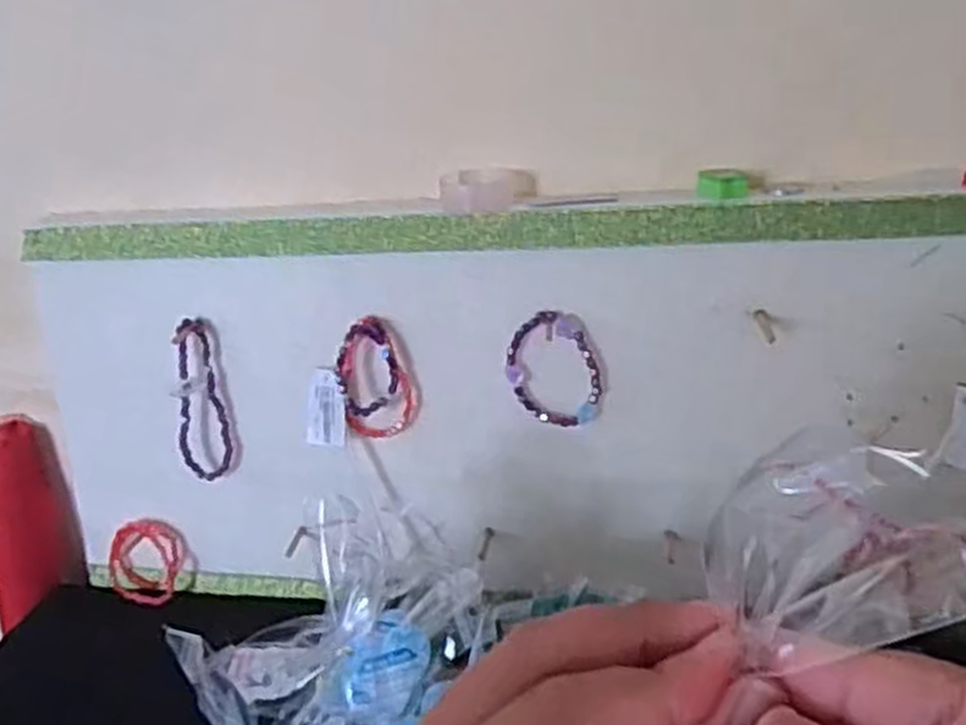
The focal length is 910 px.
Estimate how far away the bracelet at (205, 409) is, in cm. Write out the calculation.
Edges: (183, 317), (214, 481)
True size ~ 12.4 cm
Size in the image = sqrt((214 - 183)**2 + (481 - 317)**2) = 167 px
Distance from the camera = focal length * true size / size in the image = 910 * 12.4 / 167 = 67.6 cm
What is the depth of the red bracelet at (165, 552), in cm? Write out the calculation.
Edges: (149, 518), (149, 605)
True size ~ 6.9 cm
Size in the image = 605 - 518 = 87 px
Distance from the camera = focal length * true size / size in the image = 910 * 6.9 / 87 = 72.2 cm
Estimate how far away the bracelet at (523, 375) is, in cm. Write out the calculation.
Edges: (555, 309), (555, 427)
True size ~ 8.0 cm
Size in the image = 427 - 309 = 118 px
Distance from the camera = focal length * true size / size in the image = 910 * 8.0 / 118 = 61.7 cm
